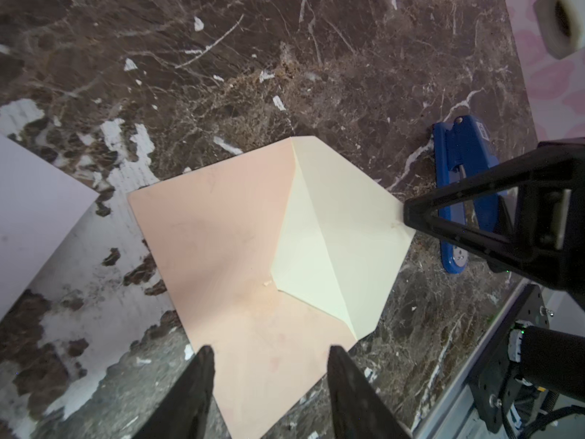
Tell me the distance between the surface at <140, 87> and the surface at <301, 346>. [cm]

Around 18.5 centimetres.

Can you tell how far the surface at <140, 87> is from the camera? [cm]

It's 13.2 centimetres away.

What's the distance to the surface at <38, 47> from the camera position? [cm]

10.9 centimetres from the camera.

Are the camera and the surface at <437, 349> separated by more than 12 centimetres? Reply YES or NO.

YES

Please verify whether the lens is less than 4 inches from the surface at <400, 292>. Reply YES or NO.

NO

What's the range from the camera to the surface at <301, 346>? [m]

It's about 0.177 metres away.

